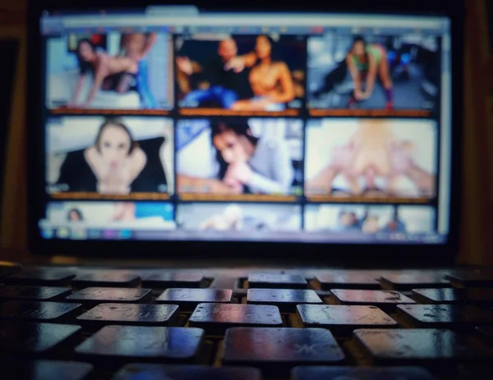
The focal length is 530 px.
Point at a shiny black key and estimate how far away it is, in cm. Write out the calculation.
Pixel: (416, 348)
Edges: (355, 343), (488, 353)
Size in the image = √((488 - 355)² + (353 - 343)²) = 133 px
Actual size ≈ 1.6 cm
Depth = focal length · actual size / size in the image = 530 · 1.6 / 133 = 6.4 cm
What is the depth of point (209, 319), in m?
0.070
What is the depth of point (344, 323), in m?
0.069
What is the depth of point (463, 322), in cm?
7.0
